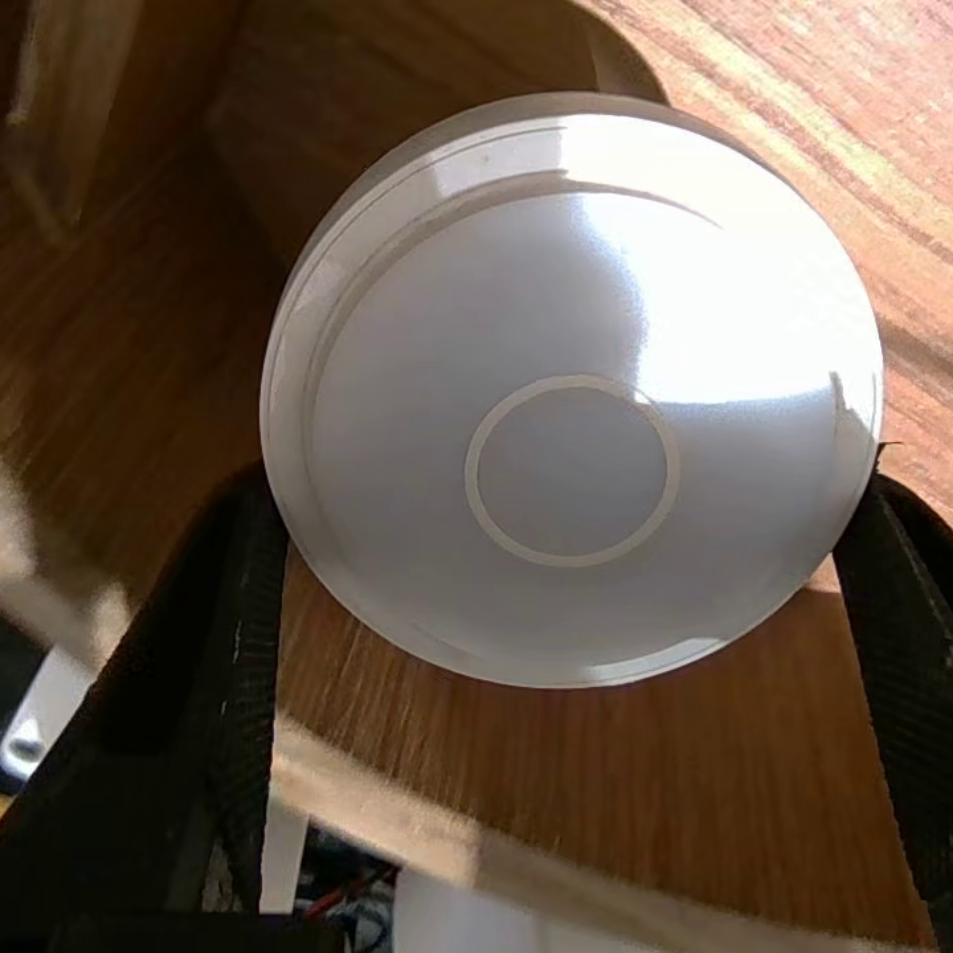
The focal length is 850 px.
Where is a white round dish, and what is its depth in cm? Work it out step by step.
Position in the image: (572, 368)
Edge pixels: (389, 639), (746, 156)
Size in the image = sqrt((746 - 389)^2 + (639 - 156)^2) = 601 px
True size: about 7.0 cm
Distance = focal length * true size / size in the image = 850 * 7.0 / 601 = 9.9 cm
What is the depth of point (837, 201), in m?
0.181
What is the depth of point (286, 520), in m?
0.104
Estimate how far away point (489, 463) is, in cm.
9.8
